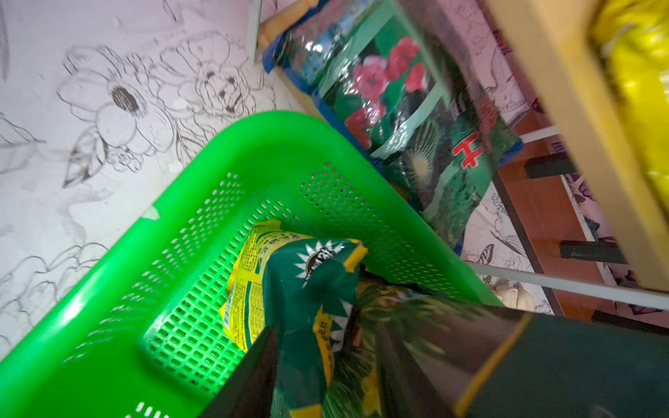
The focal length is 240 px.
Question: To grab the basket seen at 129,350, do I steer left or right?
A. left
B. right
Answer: A

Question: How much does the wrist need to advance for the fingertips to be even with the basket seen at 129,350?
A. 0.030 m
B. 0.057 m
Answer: B

